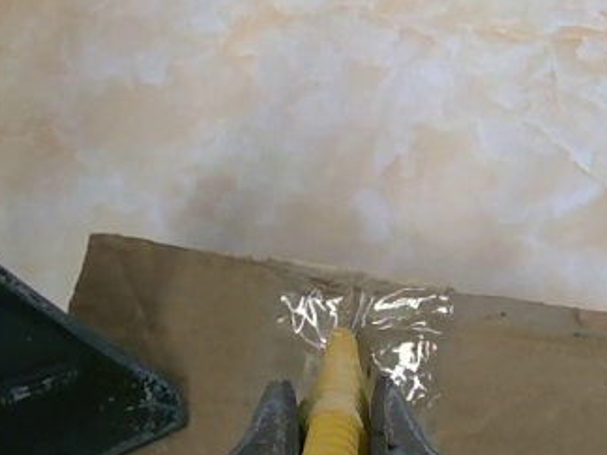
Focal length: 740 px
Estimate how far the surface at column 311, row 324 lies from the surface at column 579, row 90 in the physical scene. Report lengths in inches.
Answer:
7.9 in.
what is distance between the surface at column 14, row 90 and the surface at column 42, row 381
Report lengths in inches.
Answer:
9.2 in.
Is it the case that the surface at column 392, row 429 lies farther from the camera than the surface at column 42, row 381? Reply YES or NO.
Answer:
NO.
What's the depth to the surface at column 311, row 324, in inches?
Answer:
8.0 in.
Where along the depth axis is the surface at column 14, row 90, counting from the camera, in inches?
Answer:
14.5 in.
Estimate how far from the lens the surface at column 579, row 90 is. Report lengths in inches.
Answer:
13.1 in.
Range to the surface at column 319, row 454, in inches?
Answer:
4.0 in.
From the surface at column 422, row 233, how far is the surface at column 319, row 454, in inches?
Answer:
8.8 in.
